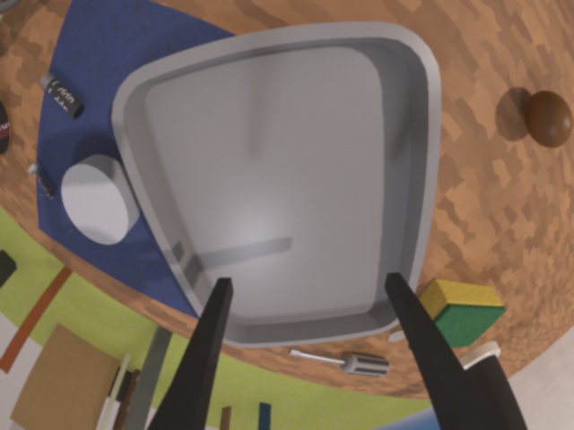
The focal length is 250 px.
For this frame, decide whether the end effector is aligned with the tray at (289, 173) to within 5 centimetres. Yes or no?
Yes
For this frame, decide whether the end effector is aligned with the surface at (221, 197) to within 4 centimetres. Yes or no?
No
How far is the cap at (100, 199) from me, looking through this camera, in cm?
About 13.0 centimetres
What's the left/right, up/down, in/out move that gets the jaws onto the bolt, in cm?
20.4 centimetres to the left / 4.4 centimetres up / 4.7 centimetres forward
